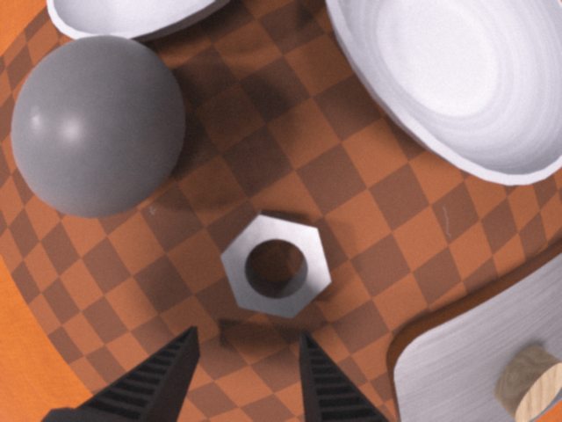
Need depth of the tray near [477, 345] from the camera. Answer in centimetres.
around 11.3 centimetres
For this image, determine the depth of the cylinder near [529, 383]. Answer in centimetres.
around 9.4 centimetres
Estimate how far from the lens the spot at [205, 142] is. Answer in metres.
around 0.105 metres
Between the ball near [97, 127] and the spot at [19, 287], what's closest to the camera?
the ball near [97, 127]
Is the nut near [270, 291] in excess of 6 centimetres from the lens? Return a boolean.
true
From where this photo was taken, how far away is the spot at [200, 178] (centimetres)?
around 10.6 centimetres
